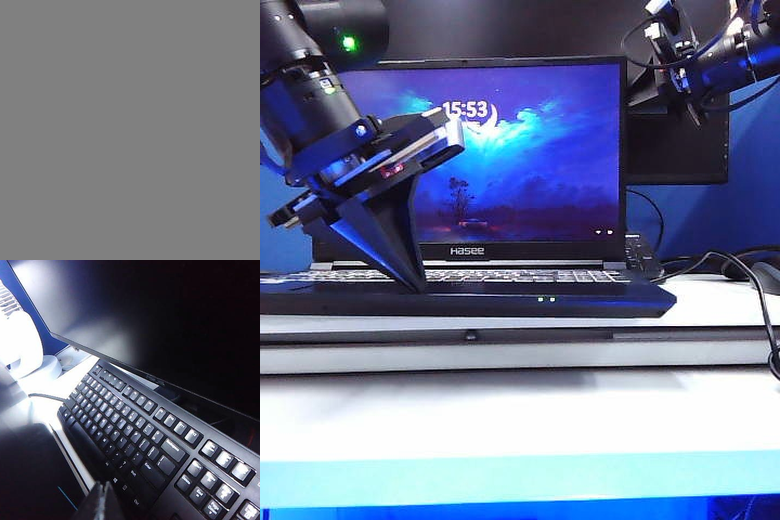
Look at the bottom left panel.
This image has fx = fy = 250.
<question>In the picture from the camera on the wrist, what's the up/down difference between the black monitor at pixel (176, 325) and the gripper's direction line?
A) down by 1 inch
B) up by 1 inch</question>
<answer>B</answer>
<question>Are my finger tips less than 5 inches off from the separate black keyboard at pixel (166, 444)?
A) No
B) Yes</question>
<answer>A</answer>
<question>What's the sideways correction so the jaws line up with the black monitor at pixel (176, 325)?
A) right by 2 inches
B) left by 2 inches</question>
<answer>A</answer>
